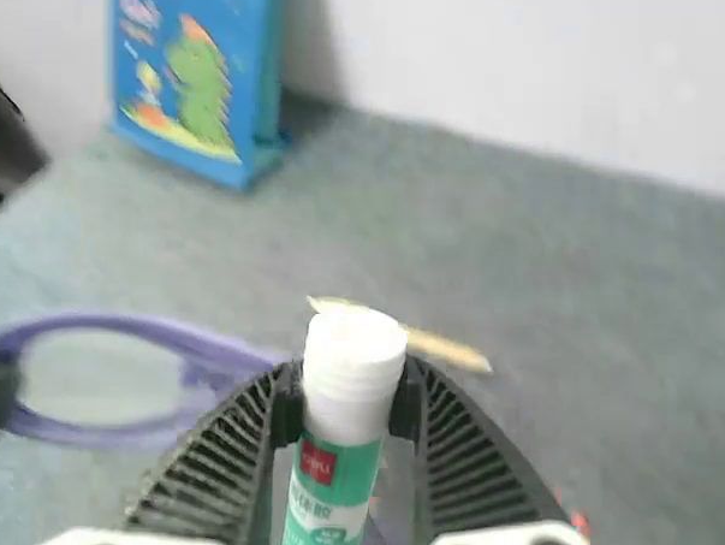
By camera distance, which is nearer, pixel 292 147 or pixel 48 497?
pixel 48 497

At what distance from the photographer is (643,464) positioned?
30.7cm

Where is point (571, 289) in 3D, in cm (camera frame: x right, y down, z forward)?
(15.1, 1.2, 38.7)

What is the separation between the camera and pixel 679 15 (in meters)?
0.346

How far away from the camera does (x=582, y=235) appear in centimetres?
41.5

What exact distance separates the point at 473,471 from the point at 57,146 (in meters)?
1.232

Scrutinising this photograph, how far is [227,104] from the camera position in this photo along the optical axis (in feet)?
1.627

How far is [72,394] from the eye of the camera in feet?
1.349

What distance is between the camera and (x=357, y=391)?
10.9 cm

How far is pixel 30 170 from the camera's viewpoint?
124.5 centimetres

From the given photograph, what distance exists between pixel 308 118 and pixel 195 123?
0.374 feet

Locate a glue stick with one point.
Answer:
(349, 348)

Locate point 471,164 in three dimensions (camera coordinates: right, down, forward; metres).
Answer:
(0.098, -0.097, 0.485)

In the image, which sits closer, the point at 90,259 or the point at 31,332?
the point at 31,332

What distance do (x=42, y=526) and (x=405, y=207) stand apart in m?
0.345

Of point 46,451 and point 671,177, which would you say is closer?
point 46,451

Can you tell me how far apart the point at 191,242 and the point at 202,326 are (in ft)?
0.314

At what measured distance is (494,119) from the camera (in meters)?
0.483
